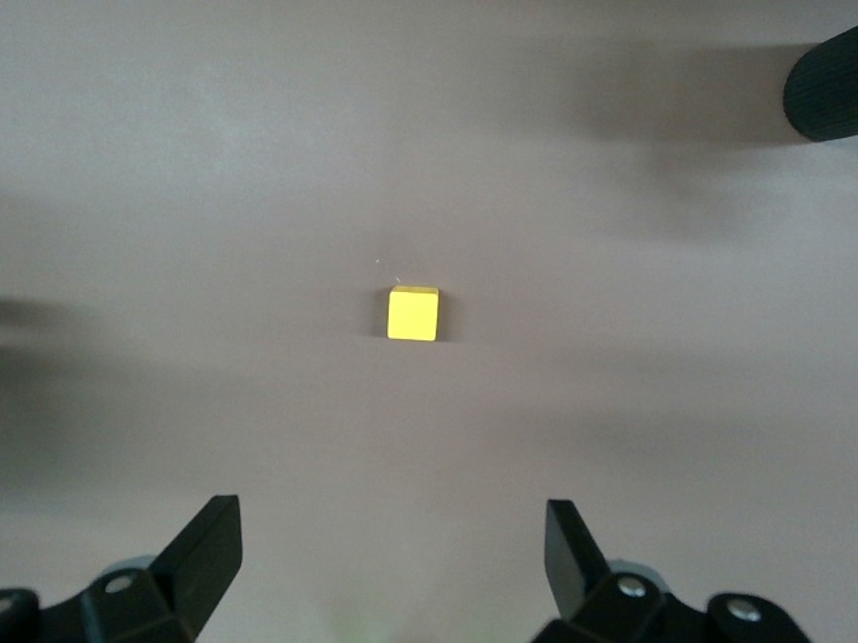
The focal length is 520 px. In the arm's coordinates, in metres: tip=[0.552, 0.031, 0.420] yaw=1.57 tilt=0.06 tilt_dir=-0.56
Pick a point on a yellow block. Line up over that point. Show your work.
Yellow block: pixel (412, 314)
Going straight down, the gripper lands at: (430, 319)
Gap right in the image ≈ -0.019 m
Gap up in the image ≈ 0.006 m
Image right, in the arm's axes = (cos(yaw), sin(yaw)) = (cos(1.57), sin(1.57)) = (0.001, 1.000)
Image up, in the arm's axes = (-sin(yaw), cos(yaw)) = (-1.000, 0.001)
Move = gap right * image right + gap up * image up = -0.019 * (0.001, 1.000) + 0.006 * (-1.000, 0.001) = (-0.006, -0.019) m
Goal = tip + move = (0.552, 0.031) + (-0.006, -0.019) = (0.546, 0.012) m
Length of the move = sqrt((-0.006)^2 + (-0.019)^2) = 0.01992 m
Lined up already (within 0.02 m)? 0.01992 < 0.02, so yes
